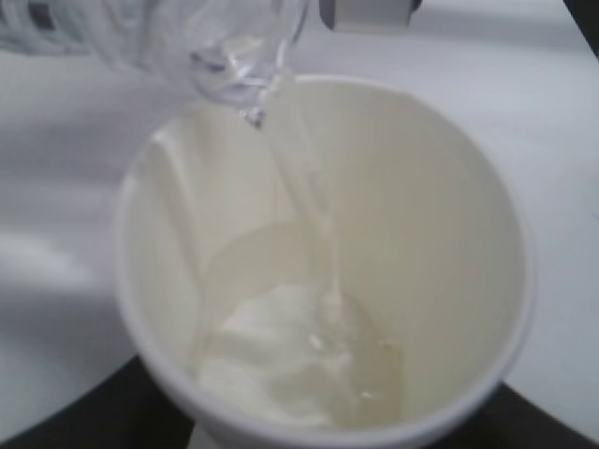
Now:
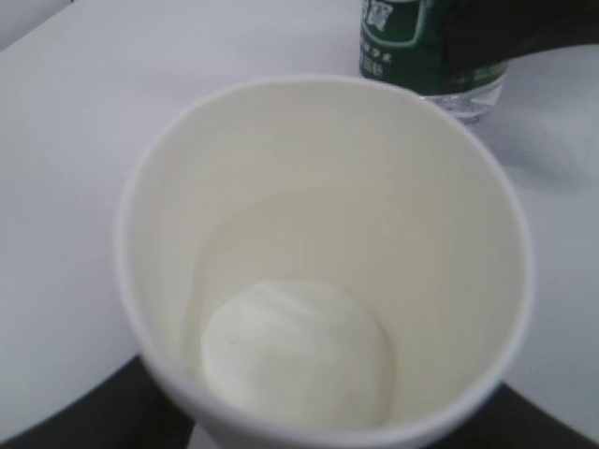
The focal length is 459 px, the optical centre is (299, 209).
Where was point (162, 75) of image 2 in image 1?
out of view
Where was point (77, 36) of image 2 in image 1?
out of view
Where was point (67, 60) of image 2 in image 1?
out of view
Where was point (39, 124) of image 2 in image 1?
out of view
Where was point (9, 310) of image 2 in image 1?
out of view
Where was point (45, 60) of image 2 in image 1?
out of view
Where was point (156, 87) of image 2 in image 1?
out of view
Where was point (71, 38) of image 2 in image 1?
out of view
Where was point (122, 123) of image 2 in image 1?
out of view
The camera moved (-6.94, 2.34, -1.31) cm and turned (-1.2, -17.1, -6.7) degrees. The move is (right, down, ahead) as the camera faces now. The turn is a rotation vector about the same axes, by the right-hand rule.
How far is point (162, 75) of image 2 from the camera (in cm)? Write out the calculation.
In image 1: out of view, so can't triangulate
Estimated depth ≈ 31.4 cm
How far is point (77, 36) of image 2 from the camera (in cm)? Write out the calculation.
In image 1: out of view, so can't triangulate
Estimated depth ≈ 36.5 cm
